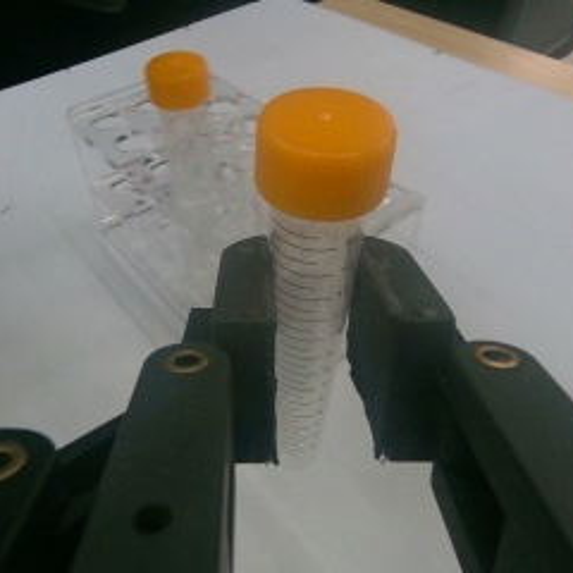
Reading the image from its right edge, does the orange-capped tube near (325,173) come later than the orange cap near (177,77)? No
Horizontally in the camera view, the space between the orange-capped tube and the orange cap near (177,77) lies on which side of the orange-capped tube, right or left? Left
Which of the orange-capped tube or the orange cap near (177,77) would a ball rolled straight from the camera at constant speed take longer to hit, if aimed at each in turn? The orange cap
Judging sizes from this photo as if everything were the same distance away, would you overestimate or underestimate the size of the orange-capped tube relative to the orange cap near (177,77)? Overestimate
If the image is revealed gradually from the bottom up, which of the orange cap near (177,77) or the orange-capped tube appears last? The orange cap
